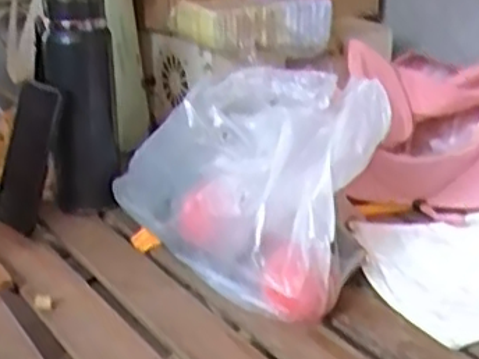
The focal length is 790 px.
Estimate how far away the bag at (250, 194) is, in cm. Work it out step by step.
Edges: (116, 199), (385, 94)
Actual size ≈ 30.2 cm
Apparent size = √((385 − 116)² + (199 − 94)²) = 289 px
Depth = focal length × actual size ÷ apparent size = 790 × 30.2 ÷ 289 = 82.6 cm
